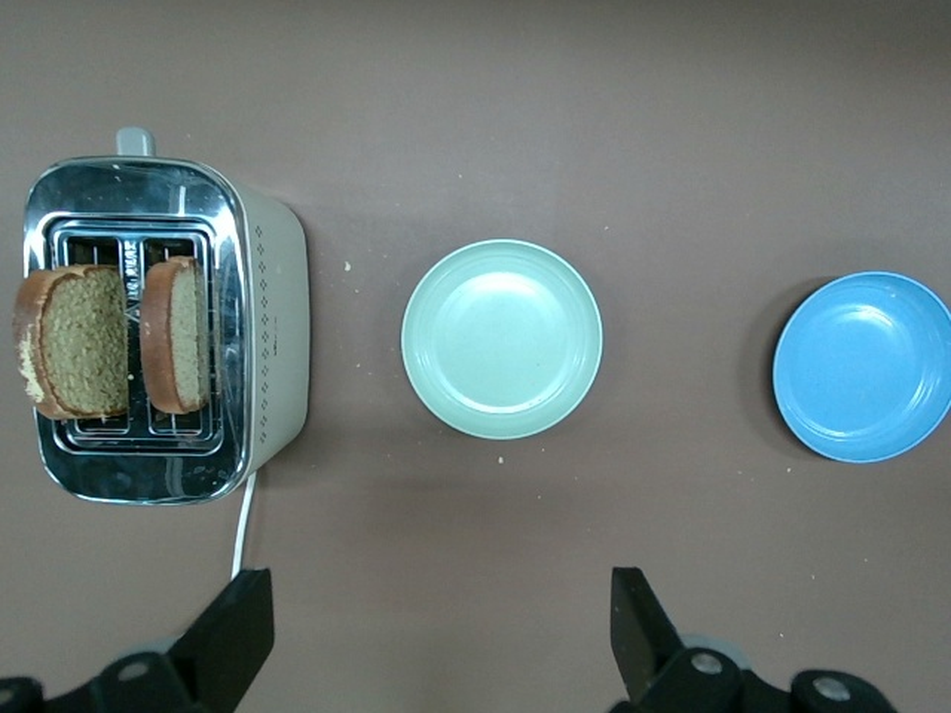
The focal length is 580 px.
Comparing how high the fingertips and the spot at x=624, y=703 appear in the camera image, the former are higher.
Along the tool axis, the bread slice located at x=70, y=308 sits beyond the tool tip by 21.9 centimeters.
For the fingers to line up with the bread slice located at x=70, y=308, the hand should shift 26.0 centimeters left.
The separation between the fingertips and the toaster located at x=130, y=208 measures 36.2 centimeters.
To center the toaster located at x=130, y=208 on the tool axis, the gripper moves 22.9 centimeters left and 14.7 centimeters up.
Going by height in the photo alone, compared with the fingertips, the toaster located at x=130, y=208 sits higher.
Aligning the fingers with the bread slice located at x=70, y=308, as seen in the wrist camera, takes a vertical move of 7.9 centimeters up.
